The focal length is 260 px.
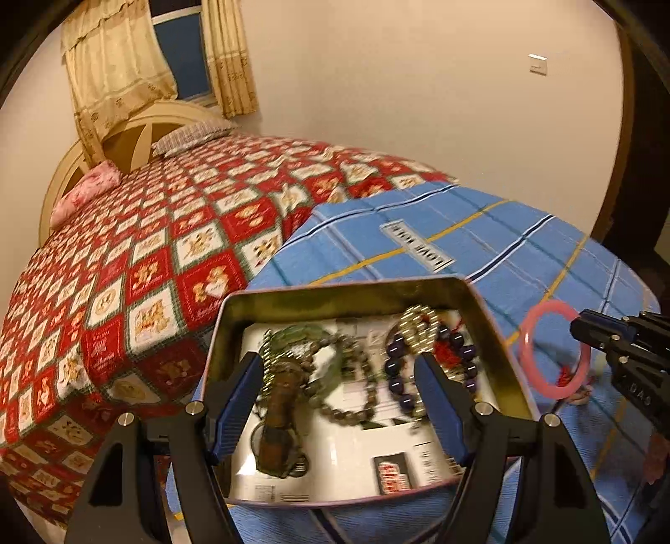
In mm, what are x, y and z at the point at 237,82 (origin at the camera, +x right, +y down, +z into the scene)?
(-788, -1628, 1433)

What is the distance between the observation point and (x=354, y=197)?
417 millimetres

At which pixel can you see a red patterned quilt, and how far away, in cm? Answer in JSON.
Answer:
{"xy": [146, 260], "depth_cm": 33.6}

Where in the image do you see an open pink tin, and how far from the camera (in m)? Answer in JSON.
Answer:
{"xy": [318, 295], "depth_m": 0.201}

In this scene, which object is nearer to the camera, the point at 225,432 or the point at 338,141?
the point at 225,432

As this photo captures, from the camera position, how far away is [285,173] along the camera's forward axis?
19.63 inches

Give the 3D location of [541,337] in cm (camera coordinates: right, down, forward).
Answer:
(19.8, 4.8, 18.9)

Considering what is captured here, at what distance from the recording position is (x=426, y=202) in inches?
14.24

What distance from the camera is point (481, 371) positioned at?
0.174 m

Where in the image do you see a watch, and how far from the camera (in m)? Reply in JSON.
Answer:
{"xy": [280, 418], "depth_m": 0.134}

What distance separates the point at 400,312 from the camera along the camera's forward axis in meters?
0.224

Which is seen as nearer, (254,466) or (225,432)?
(225,432)

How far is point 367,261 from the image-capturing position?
0.274m

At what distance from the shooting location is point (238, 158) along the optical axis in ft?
2.551

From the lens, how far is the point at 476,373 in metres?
0.168

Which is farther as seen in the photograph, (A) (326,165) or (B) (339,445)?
(A) (326,165)

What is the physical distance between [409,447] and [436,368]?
0.282 feet

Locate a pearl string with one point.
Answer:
[418,327]

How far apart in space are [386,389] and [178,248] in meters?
0.358

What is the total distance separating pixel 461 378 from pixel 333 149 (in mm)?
735

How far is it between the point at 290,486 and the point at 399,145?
1.726 m
